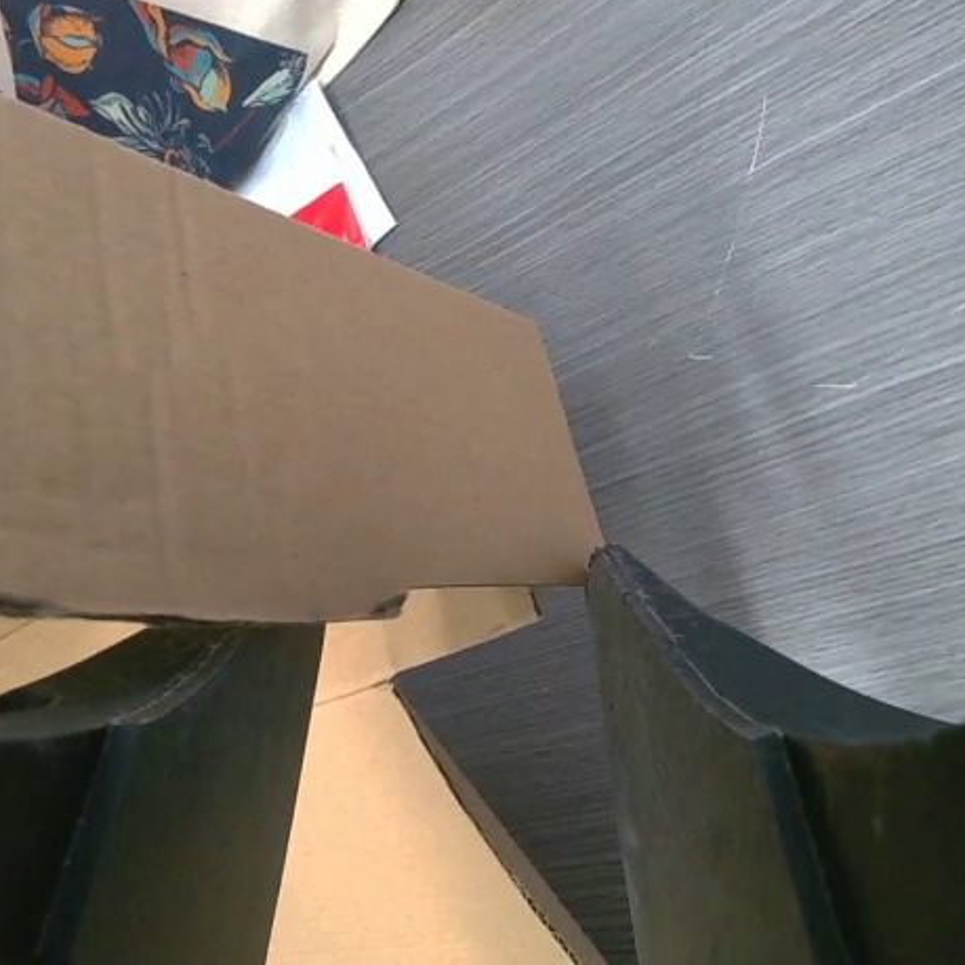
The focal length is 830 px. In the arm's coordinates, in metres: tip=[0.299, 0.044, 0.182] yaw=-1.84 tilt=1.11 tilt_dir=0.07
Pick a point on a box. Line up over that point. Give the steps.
Box: at (104, 398)
Going straight down, the gripper lands at: (454, 559)
Error right in the image ≈ -0.001 m
Error up in the image ≈ 0.016 m
Image right, in the arm's axes = (cos(yaw), sin(yaw)) = (cos(-1.84), sin(-1.84)) = (-0.266, -0.964)
Image up, in the arm's axes = (-sin(yaw), cos(yaw)) = (0.964, -0.266)
Move = error right × image right + error up × image up = -0.001 × (-0.266, -0.964) + 0.016 × (0.964, -0.266) = (0.016, -0.003) m
New position = tip + move = (0.299, 0.044) + (0.016, -0.003) = (0.315, 0.041) m
Length of the move = √(0.016² + (-0.003)²) = 0.016 m
Lined up to begin with (within 0.02 m)? 0.016 < 0.02, so yes
